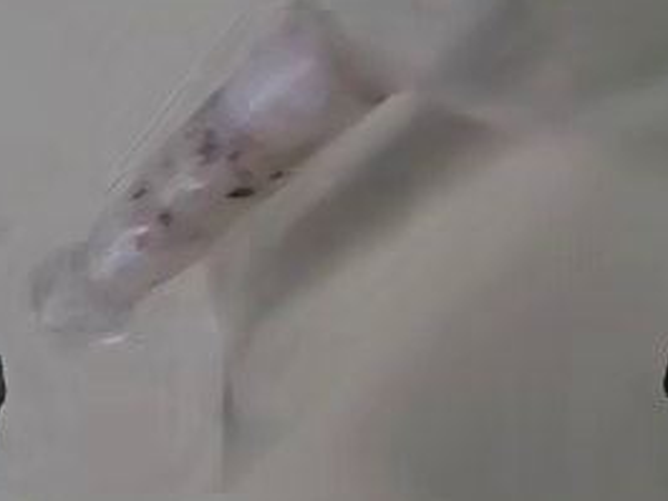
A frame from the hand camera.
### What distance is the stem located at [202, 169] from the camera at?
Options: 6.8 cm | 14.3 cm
14.3 cm

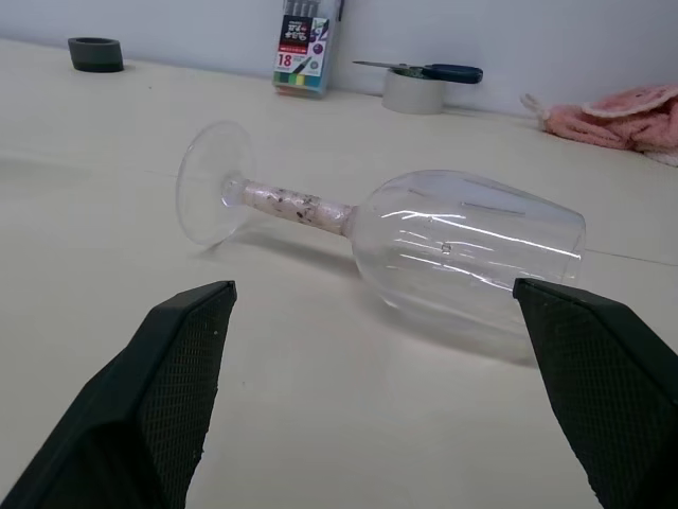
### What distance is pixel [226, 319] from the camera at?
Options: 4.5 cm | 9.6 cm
9.6 cm

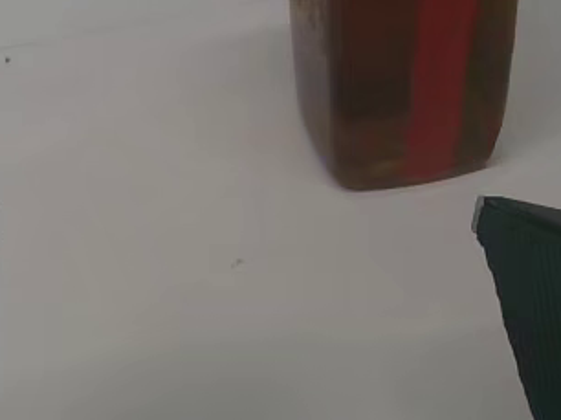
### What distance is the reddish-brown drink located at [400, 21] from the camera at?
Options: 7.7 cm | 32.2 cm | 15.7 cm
15.7 cm

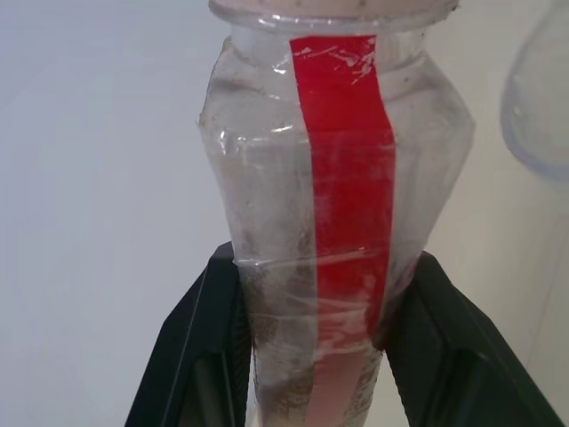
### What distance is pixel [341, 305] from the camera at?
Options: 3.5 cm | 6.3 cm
6.3 cm

